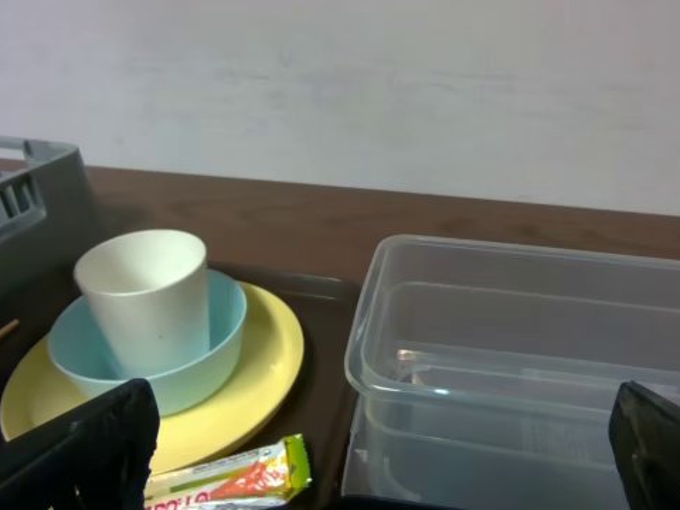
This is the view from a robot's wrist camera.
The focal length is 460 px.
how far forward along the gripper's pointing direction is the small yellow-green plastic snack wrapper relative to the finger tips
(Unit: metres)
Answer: I'd say 0.097 m.
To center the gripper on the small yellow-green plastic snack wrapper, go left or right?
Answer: That's left.
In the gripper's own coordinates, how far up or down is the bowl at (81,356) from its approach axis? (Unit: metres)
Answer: Go 0.106 m down.
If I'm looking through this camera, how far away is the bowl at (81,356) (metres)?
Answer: Roughly 0.286 m from the viewpoint.
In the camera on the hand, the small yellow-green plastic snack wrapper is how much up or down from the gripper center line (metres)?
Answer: Offset is 0.137 m down.
